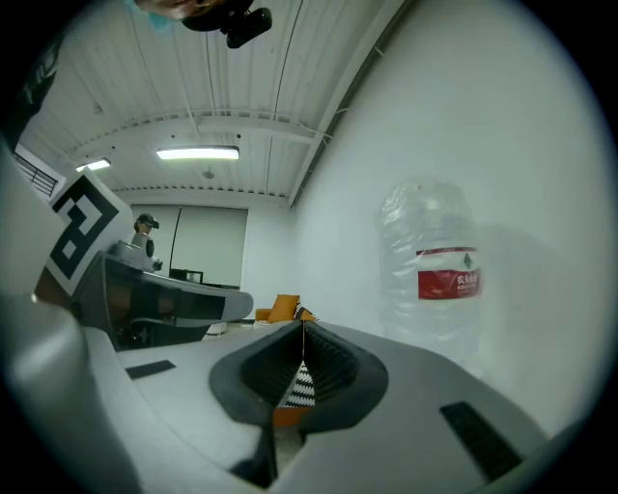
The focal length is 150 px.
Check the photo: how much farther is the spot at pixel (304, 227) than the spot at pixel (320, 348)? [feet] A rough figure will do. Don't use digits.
Seven feet
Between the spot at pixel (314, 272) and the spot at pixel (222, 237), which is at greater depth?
The spot at pixel (222, 237)
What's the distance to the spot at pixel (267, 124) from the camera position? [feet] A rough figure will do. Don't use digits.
Five feet
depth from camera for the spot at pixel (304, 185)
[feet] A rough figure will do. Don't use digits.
Eight feet
